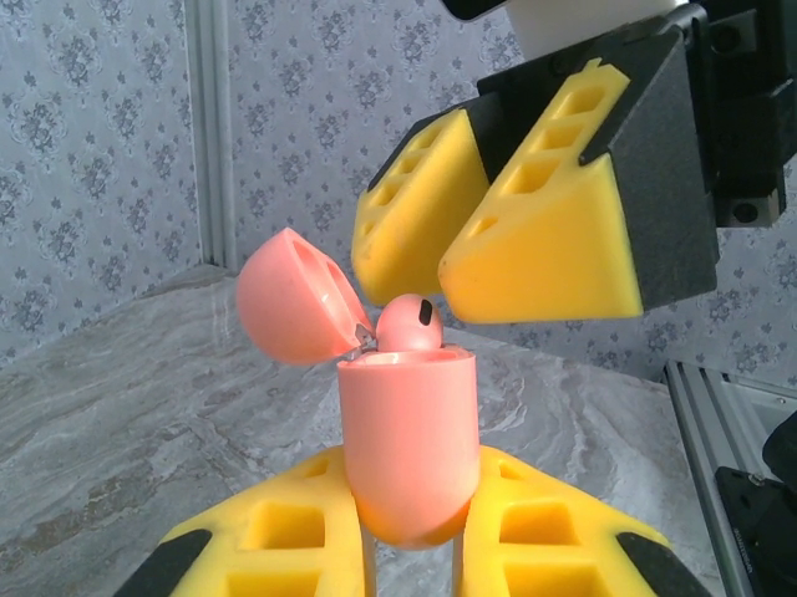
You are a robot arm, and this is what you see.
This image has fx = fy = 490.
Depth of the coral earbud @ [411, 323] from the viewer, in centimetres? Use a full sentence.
In camera coordinates, the coral earbud @ [411, 323] has a depth of 8 cm.
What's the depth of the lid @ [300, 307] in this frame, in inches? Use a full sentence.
In this image, the depth of the lid @ [300, 307] is roughly 3 in.
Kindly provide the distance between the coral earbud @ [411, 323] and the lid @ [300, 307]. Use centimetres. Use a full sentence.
Measured in 3D, the distance from the coral earbud @ [411, 323] to the lid @ [300, 307] is 2 cm.
